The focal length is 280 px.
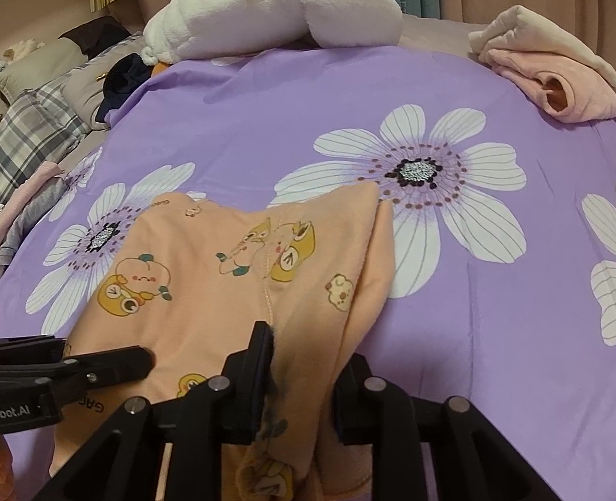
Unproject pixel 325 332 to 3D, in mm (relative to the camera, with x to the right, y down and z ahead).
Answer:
(6, 28, 93)

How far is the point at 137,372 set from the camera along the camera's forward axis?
12.0cm

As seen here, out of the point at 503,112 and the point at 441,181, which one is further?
the point at 503,112

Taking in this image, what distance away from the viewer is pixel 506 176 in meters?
0.211

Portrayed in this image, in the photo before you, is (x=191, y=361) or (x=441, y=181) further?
(x=441, y=181)

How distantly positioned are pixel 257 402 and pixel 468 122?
0.332 m

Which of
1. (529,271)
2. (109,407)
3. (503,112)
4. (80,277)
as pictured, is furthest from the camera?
(503,112)

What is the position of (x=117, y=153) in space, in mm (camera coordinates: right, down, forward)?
(-305, -161, 355)

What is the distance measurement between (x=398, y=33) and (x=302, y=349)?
455 millimetres

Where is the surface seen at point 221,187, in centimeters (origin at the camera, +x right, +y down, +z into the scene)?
(-8.6, -6.3, 26.4)

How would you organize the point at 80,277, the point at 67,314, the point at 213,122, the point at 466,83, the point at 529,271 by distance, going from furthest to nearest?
1. the point at 213,122
2. the point at 466,83
3. the point at 80,277
4. the point at 67,314
5. the point at 529,271

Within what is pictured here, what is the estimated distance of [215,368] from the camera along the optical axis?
0.418 ft

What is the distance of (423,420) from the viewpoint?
0.066 metres

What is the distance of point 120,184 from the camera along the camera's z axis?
32.2 cm

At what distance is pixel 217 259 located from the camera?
178mm

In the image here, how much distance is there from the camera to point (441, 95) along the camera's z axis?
28.7 cm

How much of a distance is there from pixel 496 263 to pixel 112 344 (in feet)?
0.838

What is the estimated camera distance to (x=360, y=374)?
8.6 centimetres

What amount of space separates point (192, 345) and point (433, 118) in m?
0.327

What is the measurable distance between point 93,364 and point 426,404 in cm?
14.6

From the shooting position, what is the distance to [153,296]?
0.154m

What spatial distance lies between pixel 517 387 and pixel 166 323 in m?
0.210

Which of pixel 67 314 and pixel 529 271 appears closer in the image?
pixel 529 271
